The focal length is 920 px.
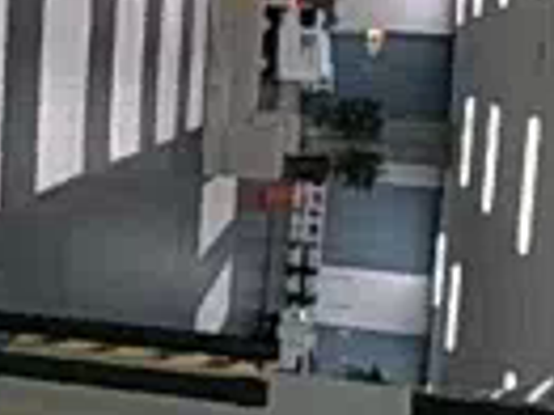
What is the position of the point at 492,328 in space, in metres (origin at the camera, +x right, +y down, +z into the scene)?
(2.092, 1.166, 9.609)

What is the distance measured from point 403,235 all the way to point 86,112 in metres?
11.163

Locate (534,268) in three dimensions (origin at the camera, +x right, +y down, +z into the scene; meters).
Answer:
(2.094, 0.481, 7.996)

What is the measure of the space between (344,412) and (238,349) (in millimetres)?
341

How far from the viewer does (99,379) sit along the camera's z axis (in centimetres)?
221.4

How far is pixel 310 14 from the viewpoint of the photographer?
917.2 centimetres

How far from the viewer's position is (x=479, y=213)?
11.261 meters

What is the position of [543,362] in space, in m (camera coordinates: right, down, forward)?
(2.018, 1.167, 7.543)

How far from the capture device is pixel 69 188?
11.333ft

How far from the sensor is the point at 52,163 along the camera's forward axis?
3.223 metres

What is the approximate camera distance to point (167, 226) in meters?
5.470

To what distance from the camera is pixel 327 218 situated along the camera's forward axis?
14536 millimetres

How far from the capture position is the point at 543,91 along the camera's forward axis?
8.190 metres

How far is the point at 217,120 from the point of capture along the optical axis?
21.858ft
